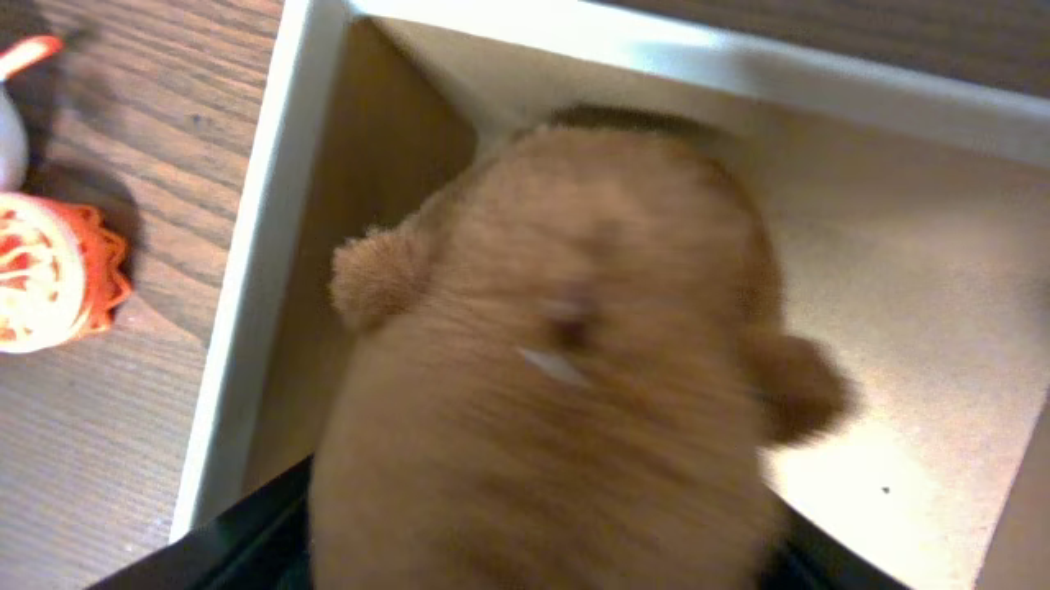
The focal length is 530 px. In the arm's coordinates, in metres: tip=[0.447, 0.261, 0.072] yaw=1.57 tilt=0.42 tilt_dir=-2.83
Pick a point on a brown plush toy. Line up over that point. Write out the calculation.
Brown plush toy: at (581, 374)
Where the gripper would land: (552, 394)
Offset right in the image ≈ 0.012 m
Offset up in the image ≈ 0.027 m
Image right, in the arm's axes = (cos(yaw), sin(yaw)) = (cos(1.57), sin(1.57)) = (0.001, 1.000)
Image up, in the arm's axes = (-sin(yaw), cos(yaw)) = (-1.000, 0.001)
Move = offset right × image right + offset up × image up = 0.012 × (0.001, 1.000) + 0.027 × (-1.000, 0.001) = (-0.027, 0.012) m
New position = tip + move = (0.447, 0.261) + (-0.027, 0.012) = (0.420, 0.273) m
Length of the move = √((-0.027)² + 0.012²) = 0.030 m
Lined up to begin with (within 0.02 m)? 0.030 ≥ 0.02, so no
